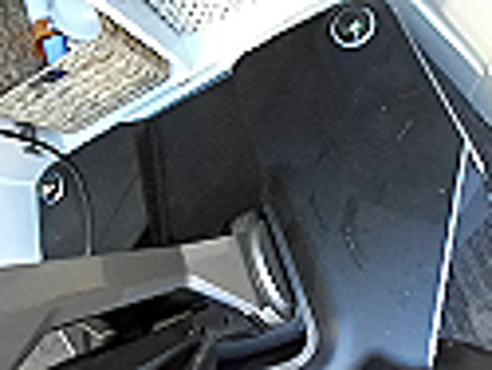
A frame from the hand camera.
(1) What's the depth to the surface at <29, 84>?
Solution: around 0.647 m
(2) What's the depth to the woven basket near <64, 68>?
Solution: around 0.636 m
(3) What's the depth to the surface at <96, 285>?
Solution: around 0.194 m
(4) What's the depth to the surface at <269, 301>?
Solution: around 0.336 m
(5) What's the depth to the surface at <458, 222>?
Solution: around 0.361 m
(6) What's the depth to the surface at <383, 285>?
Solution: around 0.362 m
